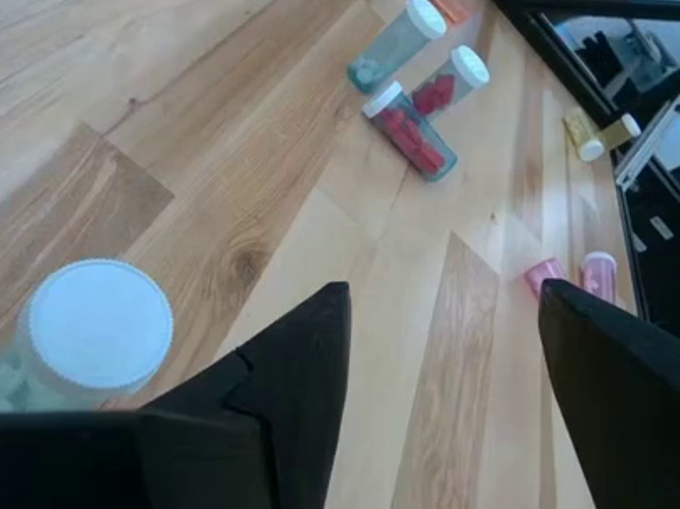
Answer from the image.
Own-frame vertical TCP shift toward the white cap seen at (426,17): Up
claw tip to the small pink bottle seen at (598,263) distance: 0.358 m
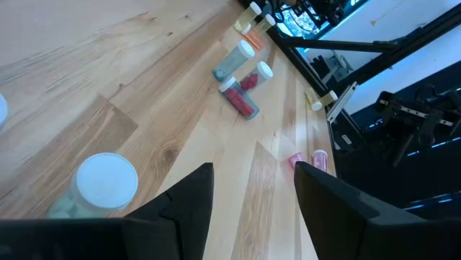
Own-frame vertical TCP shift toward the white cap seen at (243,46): Up
